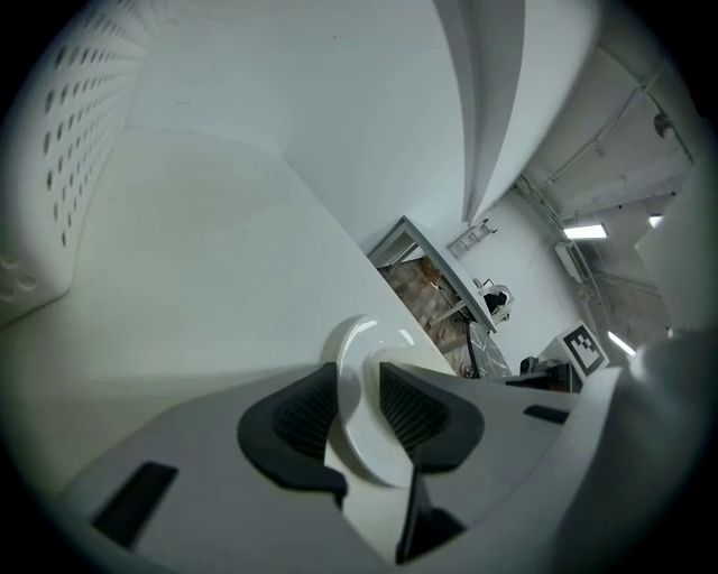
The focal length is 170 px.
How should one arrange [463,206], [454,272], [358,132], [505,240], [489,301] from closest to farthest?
[358,132], [454,272], [463,206], [489,301], [505,240]

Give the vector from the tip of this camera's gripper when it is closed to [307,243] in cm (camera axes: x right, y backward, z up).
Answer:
(-6.5, -7.9, 9.9)

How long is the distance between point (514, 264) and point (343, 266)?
5.102 meters

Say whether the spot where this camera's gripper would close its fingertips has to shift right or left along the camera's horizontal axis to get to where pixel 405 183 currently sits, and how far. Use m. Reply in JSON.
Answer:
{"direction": "right", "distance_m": 0.235}

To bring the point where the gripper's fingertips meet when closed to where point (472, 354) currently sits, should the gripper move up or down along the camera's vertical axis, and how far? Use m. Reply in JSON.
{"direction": "down", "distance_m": 0.177}

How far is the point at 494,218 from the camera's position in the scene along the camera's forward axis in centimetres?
347.5

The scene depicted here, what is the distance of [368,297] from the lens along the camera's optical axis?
0.650 feet

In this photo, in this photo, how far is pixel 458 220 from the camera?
107.12 inches

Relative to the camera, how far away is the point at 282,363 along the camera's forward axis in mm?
96

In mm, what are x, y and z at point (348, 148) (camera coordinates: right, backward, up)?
(-26, -420, 394)

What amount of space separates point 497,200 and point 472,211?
6.537 ft

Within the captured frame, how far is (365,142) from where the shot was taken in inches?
17.01

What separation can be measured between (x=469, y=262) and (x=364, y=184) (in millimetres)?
4478

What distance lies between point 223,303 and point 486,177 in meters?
1.814

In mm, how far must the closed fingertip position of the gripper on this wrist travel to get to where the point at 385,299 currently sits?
117

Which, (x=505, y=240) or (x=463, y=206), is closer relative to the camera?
(x=463, y=206)

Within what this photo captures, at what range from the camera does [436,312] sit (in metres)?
2.556

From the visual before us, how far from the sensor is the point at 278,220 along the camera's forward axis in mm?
180

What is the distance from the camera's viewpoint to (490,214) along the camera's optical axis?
3504 millimetres

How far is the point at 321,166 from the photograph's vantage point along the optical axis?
1.399 ft

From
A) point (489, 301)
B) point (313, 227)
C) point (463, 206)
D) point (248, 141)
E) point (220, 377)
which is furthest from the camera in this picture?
point (489, 301)

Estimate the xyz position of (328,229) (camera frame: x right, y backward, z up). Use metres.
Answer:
(-0.043, -0.240, 0.079)

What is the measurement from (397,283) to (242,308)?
220.0 cm

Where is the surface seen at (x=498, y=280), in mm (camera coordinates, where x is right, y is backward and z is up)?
(3640, -3636, 54)

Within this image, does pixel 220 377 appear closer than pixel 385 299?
Yes

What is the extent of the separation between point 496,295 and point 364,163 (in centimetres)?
296.8
